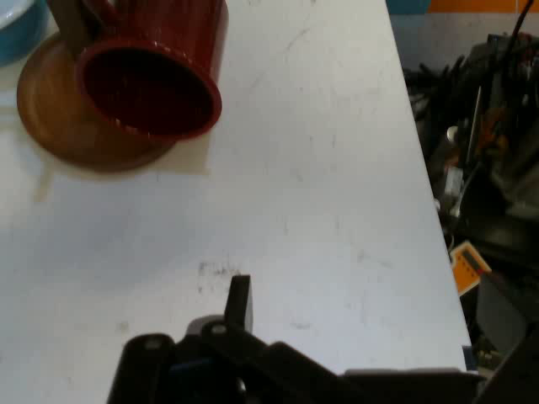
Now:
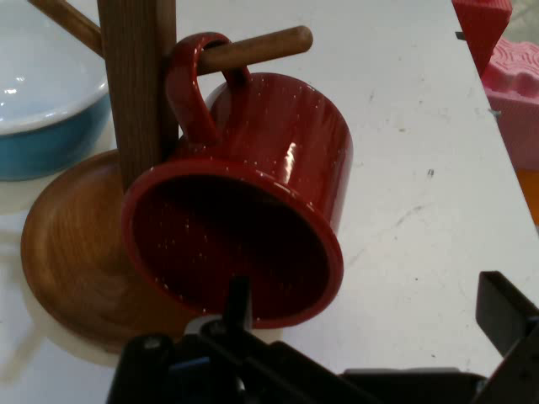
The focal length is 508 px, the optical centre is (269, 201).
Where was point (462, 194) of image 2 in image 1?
[339, 14]
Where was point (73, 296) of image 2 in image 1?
[64, 142]
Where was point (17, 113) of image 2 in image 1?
out of view
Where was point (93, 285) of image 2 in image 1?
[75, 132]
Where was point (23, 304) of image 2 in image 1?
[33, 153]
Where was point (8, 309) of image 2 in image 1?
[24, 157]
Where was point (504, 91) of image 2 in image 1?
out of view
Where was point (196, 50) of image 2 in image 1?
out of view
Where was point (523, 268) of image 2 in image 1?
[380, 66]
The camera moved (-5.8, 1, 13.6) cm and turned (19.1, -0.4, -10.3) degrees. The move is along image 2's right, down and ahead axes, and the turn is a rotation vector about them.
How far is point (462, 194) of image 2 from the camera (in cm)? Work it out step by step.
Same point in image 1: (339, 14)
Lens distortion: small
Corrected for the turn = (339, 14) rotated by (-19.1, 0.4, 10.3) degrees = (354, 205)
Parallax in x = 354 - 462 = -108 px
Pixels from centre = 354 - 269 = 85 px
Depth = (focal length * move right - pixels from centre * move ahead) / parallax = (508 * (-5.8) - 85 * 13.6) / (-108) = (-2946.4 - 1156) / (-108) = -4102.4 / (-108) = 38.0 cm
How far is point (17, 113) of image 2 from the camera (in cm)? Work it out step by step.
Same point in image 1: out of view, so can't triangulate
Estimated depth ≈ 37.3 cm
